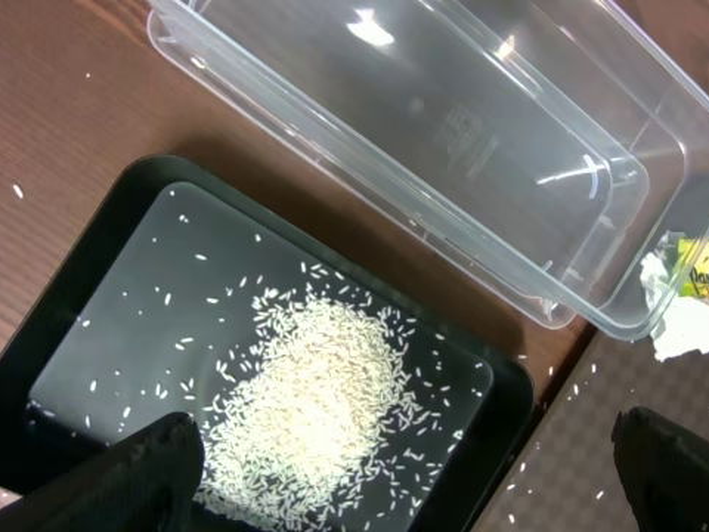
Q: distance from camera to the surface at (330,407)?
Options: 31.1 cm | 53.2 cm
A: 31.1 cm
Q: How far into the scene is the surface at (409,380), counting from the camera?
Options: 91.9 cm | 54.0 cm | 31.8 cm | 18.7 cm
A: 31.8 cm
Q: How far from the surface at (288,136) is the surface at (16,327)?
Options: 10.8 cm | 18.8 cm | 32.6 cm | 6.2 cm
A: 18.8 cm
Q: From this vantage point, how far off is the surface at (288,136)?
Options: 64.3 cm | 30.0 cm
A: 30.0 cm
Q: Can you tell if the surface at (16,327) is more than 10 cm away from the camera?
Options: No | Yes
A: Yes
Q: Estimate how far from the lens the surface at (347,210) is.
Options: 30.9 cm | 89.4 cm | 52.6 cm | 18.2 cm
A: 30.9 cm
